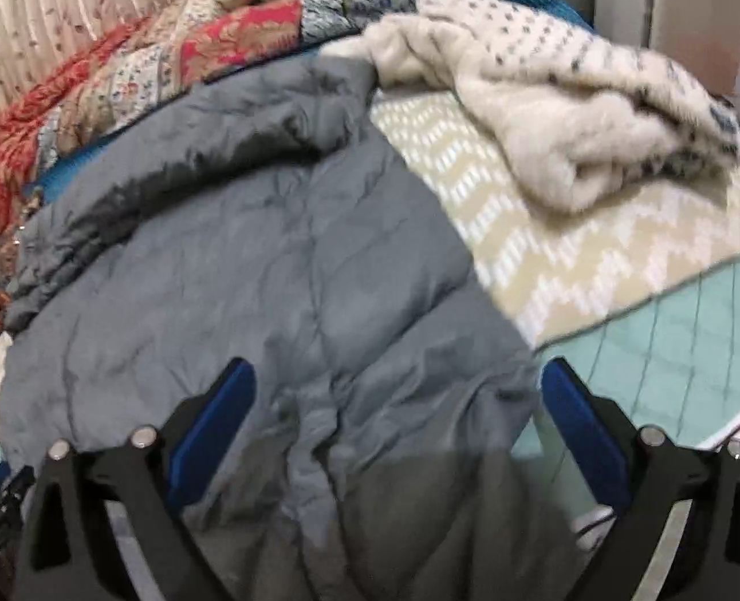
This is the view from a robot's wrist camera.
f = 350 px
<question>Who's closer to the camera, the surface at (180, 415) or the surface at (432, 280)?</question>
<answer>The surface at (180, 415)</answer>
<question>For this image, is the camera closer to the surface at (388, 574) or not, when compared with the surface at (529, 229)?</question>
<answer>Yep</answer>
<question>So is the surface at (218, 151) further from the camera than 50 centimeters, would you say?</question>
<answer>Nope</answer>
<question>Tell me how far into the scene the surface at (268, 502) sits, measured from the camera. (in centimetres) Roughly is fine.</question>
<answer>12 centimeters</answer>
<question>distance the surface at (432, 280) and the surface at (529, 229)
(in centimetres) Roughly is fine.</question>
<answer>7 centimeters</answer>
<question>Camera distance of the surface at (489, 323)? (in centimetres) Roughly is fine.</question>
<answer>15 centimeters</answer>
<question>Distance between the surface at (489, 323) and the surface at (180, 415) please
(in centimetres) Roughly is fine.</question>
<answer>12 centimeters</answer>
